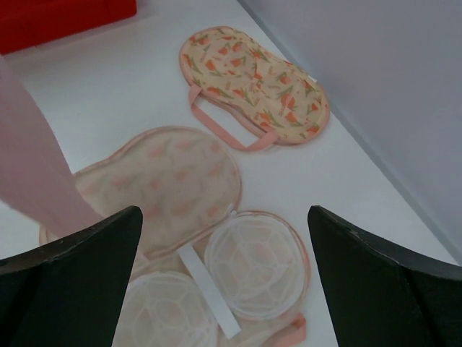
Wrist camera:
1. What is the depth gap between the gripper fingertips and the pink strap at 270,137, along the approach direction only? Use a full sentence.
The remaining forward travel before the fingers are even with the pink strap at 270,137 is 293 mm.
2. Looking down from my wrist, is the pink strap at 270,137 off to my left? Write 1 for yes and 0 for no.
0
